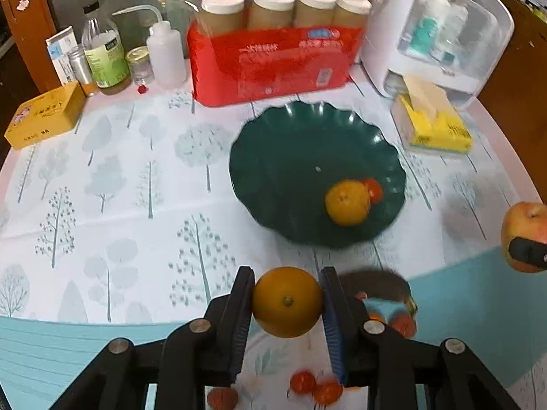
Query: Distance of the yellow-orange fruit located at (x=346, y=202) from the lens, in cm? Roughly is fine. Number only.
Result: 30
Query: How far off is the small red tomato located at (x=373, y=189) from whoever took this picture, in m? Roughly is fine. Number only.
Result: 0.33
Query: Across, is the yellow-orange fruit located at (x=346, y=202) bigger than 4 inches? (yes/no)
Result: No.
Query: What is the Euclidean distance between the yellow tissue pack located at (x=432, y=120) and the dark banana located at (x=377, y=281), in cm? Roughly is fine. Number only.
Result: 28
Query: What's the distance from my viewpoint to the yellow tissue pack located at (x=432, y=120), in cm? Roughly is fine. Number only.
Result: 37
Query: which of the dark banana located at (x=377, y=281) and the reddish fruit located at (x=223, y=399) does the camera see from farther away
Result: dark banana
